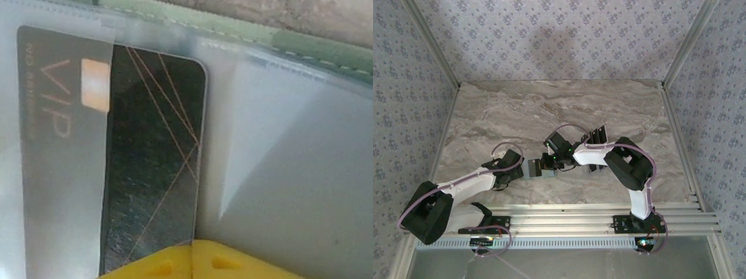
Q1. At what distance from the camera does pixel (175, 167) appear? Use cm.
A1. approximately 9.5 centimetres

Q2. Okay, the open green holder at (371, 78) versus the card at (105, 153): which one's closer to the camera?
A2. the open green holder

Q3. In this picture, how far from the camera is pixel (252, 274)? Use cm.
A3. approximately 7.8 centimetres

